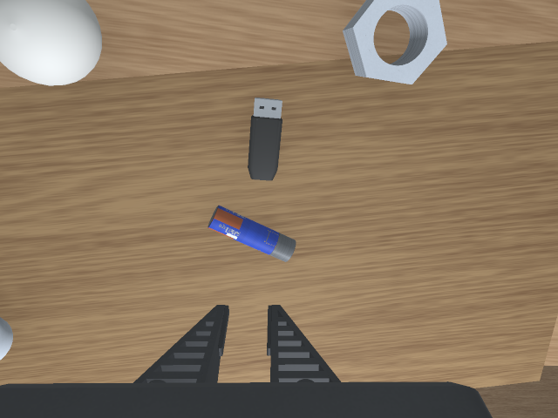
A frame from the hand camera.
1. Estimate the camera's range to the spot at pixel (322, 349). Answer in cm. Answer in a sentence.
That's 25.5 centimetres.
2. How far away from the viewer does the battery located at (252, 233) sit, in cm? Tell me briefly.
20.1 centimetres from the camera.
3. Which lies at the greater depth: the ball located at (49, 39) or the nut located at (417, 49)? Tell me briefly.
Farther: the nut
4. Say the depth of the plug located at (265, 138). Answer in cm. Answer in a sentence.
It's about 18.6 centimetres away.
